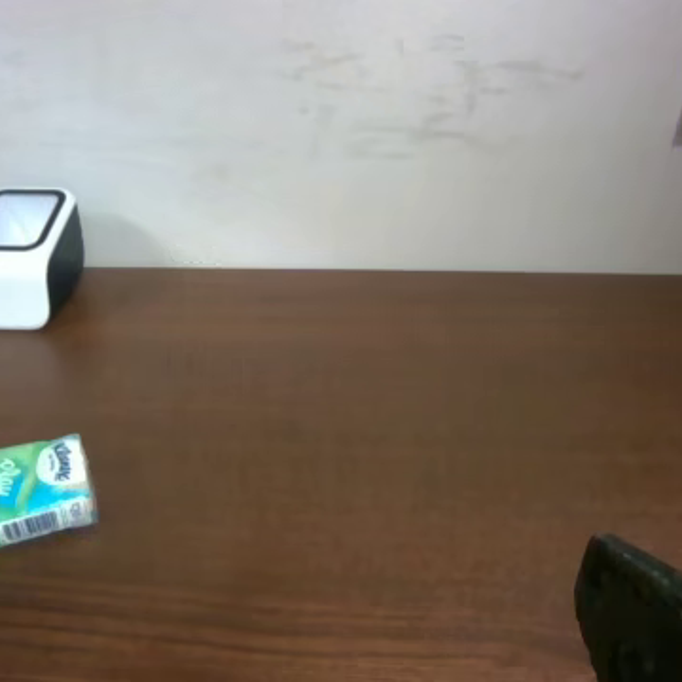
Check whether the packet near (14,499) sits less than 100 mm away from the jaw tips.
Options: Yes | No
No
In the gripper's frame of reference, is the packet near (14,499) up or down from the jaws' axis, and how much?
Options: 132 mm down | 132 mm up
132 mm down
